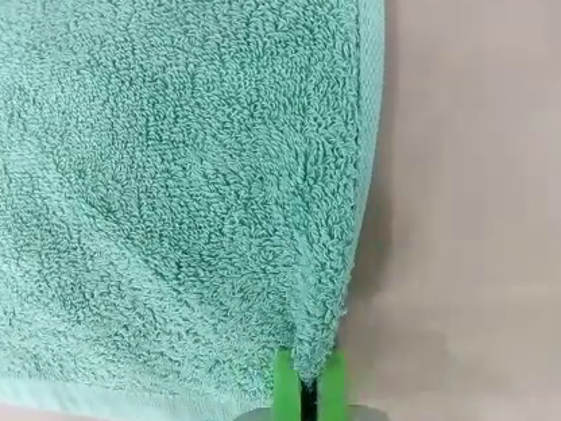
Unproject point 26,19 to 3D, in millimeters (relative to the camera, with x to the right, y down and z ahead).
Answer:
(-83, -63, 136)

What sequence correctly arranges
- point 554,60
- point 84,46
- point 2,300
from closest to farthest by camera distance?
point 554,60 < point 84,46 < point 2,300

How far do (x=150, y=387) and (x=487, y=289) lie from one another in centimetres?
12.0

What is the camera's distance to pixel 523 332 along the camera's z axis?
0.137 metres

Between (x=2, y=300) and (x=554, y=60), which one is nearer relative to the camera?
(x=554, y=60)

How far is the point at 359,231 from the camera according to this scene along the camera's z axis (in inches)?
5.26

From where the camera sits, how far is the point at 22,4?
0.135 meters

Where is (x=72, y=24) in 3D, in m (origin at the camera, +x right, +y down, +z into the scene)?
(-0.064, -0.058, 0.134)

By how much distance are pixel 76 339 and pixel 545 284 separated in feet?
0.526

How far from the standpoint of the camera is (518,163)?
0.406 ft

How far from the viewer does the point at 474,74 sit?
12.0 centimetres

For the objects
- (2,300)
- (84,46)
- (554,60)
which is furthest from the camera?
(2,300)

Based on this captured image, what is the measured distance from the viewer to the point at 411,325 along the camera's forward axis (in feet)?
0.470

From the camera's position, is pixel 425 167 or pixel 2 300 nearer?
pixel 425 167

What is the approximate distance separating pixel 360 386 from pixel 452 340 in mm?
34

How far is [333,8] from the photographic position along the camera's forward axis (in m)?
0.119

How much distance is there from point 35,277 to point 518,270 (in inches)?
6.30

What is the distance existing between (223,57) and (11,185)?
85mm

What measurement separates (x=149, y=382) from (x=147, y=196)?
0.069 metres

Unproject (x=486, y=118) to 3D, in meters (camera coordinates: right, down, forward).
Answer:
(0.055, -0.026, 0.122)

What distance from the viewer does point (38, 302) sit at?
6.38 inches

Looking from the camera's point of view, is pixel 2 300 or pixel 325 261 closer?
pixel 325 261

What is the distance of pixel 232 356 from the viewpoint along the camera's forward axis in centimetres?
15.3
